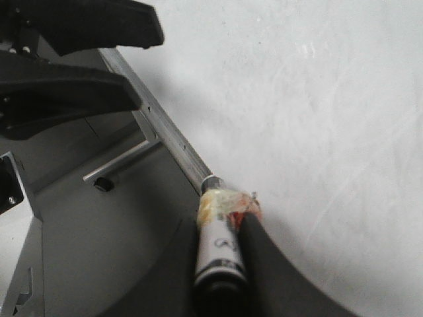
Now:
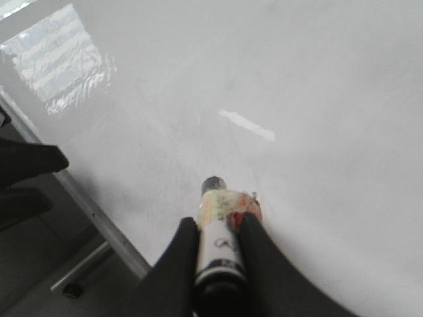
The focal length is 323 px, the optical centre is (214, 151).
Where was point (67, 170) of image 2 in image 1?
[120, 52]
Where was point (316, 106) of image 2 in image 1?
out of view
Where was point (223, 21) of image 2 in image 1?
out of view
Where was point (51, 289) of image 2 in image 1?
[84, 179]
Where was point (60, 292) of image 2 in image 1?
[92, 184]
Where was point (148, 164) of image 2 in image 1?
[231, 53]
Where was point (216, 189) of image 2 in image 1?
moved
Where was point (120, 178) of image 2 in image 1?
[188, 68]
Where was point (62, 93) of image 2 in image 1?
out of view
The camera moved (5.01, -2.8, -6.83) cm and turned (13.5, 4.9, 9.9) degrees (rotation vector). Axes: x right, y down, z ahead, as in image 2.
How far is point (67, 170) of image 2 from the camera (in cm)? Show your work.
In image 1: (120, 52)
Lens distortion: small
Without the rotation = (120, 52) rotated by (-13.5, -4.9, -9.9) degrees = (84, 149)
Parallax in y = 149 - 170 = -21 px
Pixels from centre = 149 - 151 = -2 px
Depth = (focal length * move down - pixels from centre * move ahead) / parallax = (323 * (-2.8) - (-2) * (-6.83)) / (-21) = (-904.4 - 13.66) / (-21) = -918.06 / (-21) = 43.7 cm
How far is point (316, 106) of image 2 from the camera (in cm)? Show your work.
In image 1: out of view, so can't triangulate
Depth: about 21.9 cm
